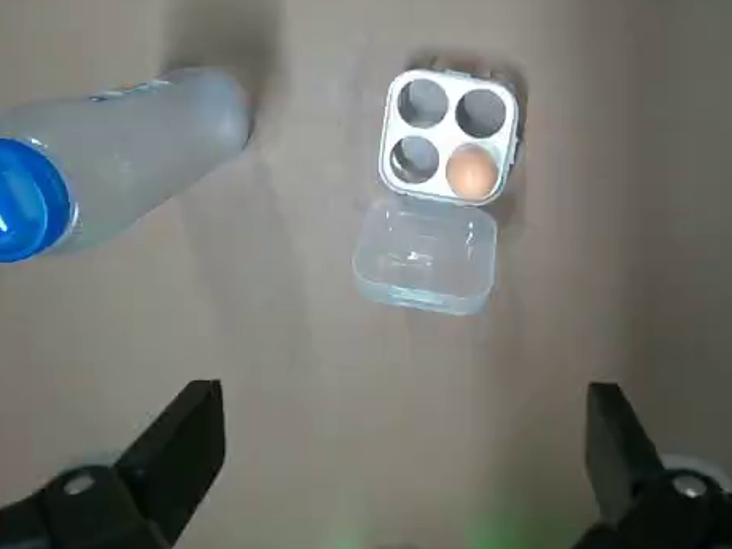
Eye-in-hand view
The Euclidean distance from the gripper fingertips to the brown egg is 33.1 centimeters.
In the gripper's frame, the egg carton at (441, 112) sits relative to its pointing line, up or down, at 7.1 centimeters up.
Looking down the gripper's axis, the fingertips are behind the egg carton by 36.3 centimeters.
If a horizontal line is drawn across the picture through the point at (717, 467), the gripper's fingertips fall above it.
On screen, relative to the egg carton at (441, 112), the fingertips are lower.
